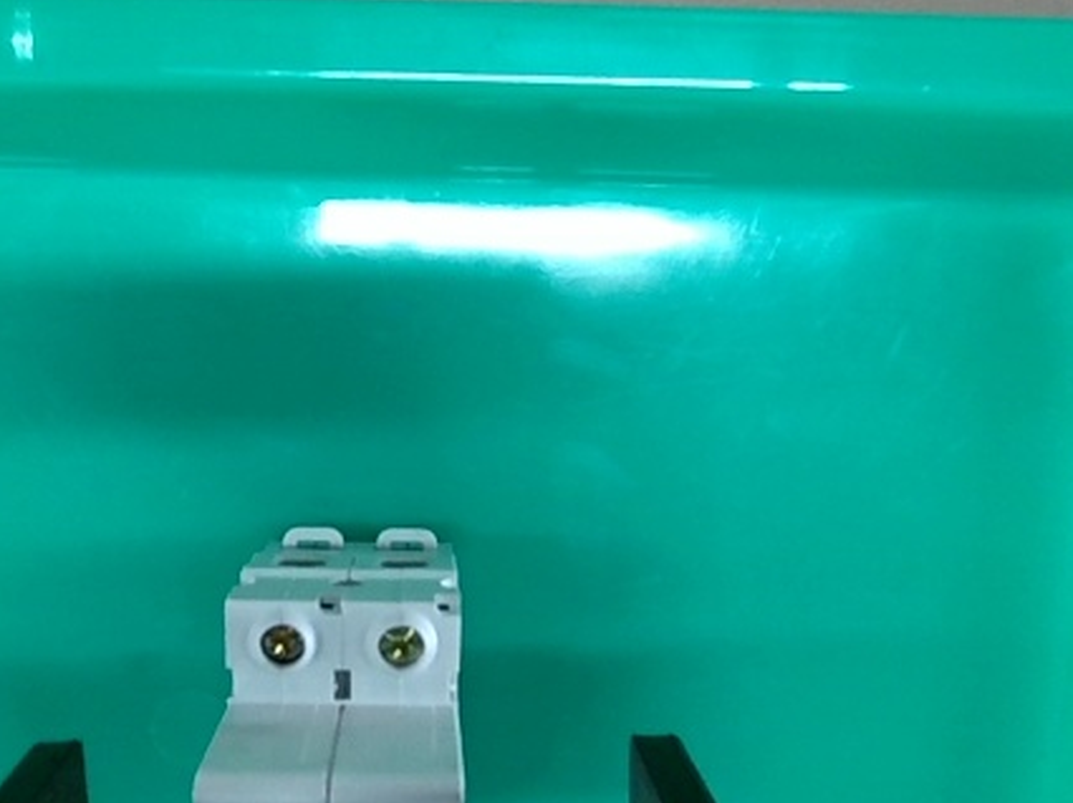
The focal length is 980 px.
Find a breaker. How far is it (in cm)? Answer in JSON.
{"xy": [334, 794], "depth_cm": 12.9}
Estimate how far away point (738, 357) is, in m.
0.183
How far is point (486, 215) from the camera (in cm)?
18.0
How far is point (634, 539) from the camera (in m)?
0.188
